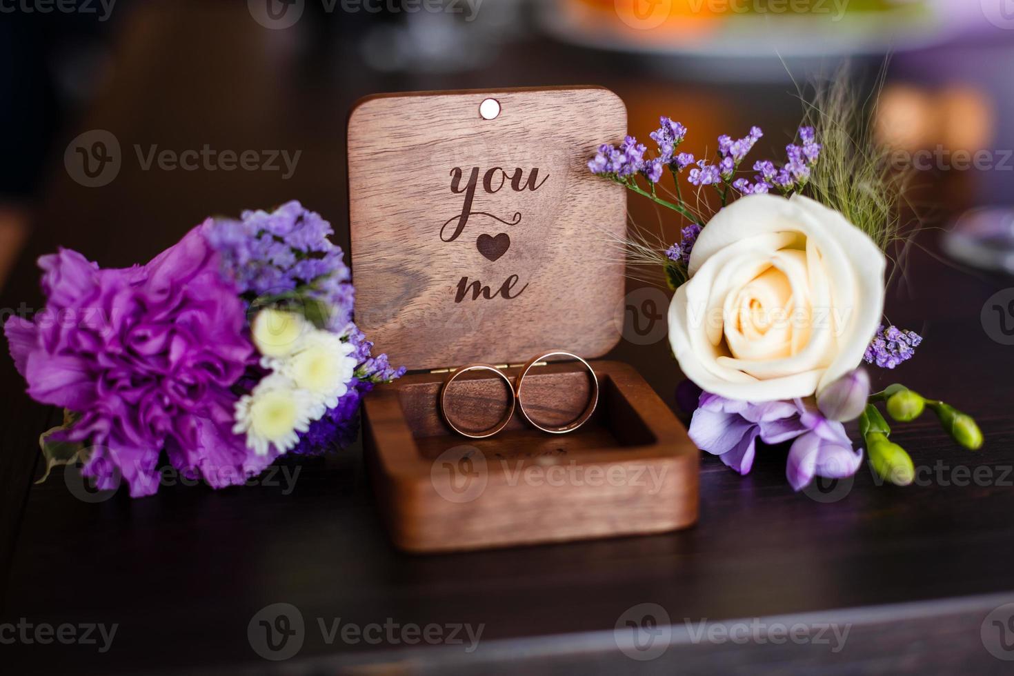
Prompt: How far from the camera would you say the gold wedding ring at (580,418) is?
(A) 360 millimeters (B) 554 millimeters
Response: A

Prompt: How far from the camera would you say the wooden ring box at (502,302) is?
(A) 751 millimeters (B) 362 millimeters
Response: B

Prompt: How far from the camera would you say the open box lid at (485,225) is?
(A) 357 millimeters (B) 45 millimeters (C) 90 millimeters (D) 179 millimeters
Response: A

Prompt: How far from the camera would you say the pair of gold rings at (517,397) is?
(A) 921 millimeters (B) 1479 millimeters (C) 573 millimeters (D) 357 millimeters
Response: D

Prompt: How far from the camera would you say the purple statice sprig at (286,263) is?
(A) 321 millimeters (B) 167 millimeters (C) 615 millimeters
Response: A

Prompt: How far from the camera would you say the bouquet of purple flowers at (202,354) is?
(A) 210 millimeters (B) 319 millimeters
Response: B

